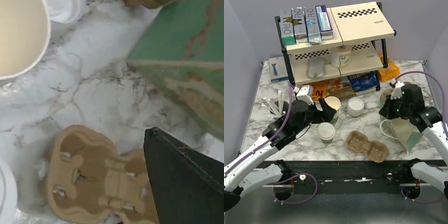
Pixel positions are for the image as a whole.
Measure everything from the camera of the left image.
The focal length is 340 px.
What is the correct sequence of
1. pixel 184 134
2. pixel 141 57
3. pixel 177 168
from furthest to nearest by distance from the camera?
pixel 184 134 → pixel 141 57 → pixel 177 168

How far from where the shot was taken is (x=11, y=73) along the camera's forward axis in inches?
9.10

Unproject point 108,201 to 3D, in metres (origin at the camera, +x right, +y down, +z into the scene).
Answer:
(-0.005, 0.108, 0.423)

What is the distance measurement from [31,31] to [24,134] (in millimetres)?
185

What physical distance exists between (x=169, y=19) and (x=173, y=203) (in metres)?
0.417

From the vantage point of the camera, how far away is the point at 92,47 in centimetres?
48.9

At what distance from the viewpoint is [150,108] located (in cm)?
54.7

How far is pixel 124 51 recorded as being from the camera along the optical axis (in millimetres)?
529

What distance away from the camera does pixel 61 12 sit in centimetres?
38.9

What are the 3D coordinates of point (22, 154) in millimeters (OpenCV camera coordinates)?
(-105, 50, 393)

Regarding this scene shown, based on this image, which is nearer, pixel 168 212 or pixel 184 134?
pixel 168 212

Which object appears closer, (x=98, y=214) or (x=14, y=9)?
(x=14, y=9)

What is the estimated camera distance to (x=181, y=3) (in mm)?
491

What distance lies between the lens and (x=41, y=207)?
400 millimetres

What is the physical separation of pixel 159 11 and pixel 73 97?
0.205m

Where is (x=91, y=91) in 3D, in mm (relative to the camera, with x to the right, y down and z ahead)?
(-29, -29, 476)

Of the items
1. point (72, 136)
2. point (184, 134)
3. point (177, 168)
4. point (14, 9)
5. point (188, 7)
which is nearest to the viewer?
point (177, 168)

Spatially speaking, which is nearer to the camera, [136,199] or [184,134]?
[136,199]

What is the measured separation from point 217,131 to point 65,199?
0.266 m

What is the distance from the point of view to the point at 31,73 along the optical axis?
1.369 ft

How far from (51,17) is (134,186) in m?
0.263

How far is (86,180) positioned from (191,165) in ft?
1.107

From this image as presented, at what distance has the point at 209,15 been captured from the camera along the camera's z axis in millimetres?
414
